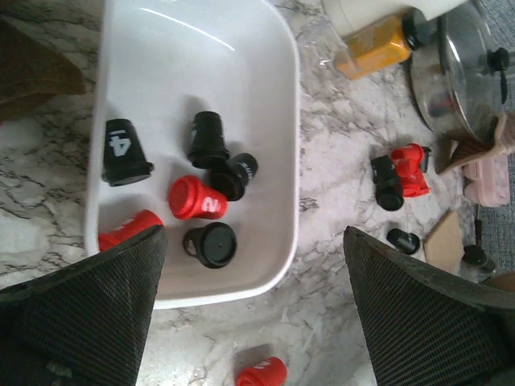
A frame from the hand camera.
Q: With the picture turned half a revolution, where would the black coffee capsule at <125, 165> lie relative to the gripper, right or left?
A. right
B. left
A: A
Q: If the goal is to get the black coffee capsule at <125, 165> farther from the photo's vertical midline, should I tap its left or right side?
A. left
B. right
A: B
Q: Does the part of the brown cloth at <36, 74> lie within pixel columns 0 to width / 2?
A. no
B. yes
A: B
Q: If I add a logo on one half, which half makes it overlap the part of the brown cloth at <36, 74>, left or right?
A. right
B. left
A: B
